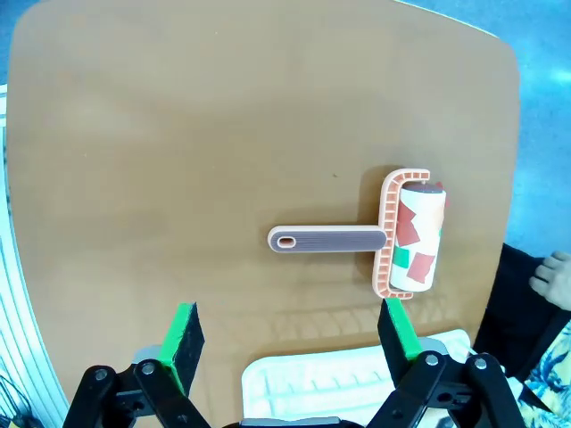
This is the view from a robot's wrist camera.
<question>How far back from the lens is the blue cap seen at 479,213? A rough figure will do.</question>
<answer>not in this picture</answer>
<question>Find the table and give the pixel.</question>
<answer>178,135</answer>
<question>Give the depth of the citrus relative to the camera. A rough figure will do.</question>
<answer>no citrus visible</answer>
